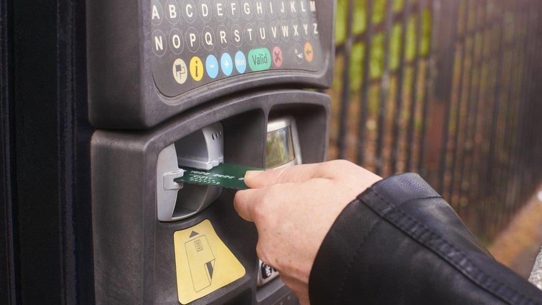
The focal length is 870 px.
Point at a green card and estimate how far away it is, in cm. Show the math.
Location: (219, 176)
Edges: (174, 180), (263, 170)
Size in the image = sqrt((263 - 174)**2 + (180 - 170)**2) = 90 px
Physical size ~ 6.4 cm
Depth = focal length * physical size / size in the image = 870 * 6.4 / 90 = 61.9 cm
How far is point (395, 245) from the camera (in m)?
0.54
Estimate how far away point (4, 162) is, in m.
0.58
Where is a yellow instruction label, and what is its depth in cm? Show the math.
Location: (203, 263)
Edges: (199, 224), (206, 294)
Size in the image = sqrt((206 - 199)**2 + (294 - 224)**2) = 70 px
Physical size ~ 5.2 cm
Depth = focal length * physical size / size in the image = 870 * 5.2 / 70 = 64.6 cm
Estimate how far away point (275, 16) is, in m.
0.67
